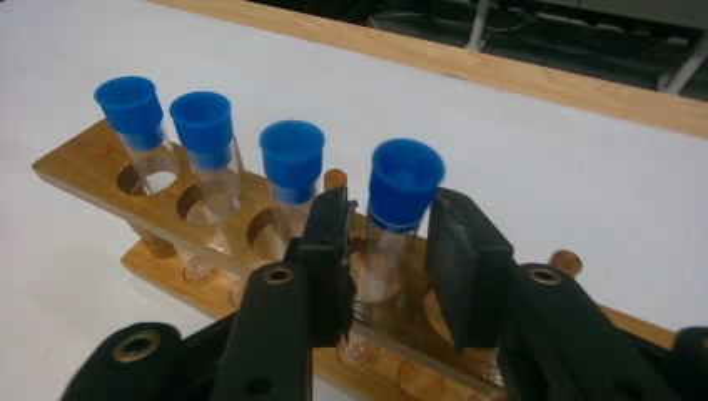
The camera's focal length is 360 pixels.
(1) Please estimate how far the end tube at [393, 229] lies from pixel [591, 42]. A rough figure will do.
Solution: ~2.07 m
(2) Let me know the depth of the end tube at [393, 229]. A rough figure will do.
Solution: ~0.07 m
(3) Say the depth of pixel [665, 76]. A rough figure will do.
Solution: ~1.43 m
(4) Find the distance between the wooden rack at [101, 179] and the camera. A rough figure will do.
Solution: ~0.13 m
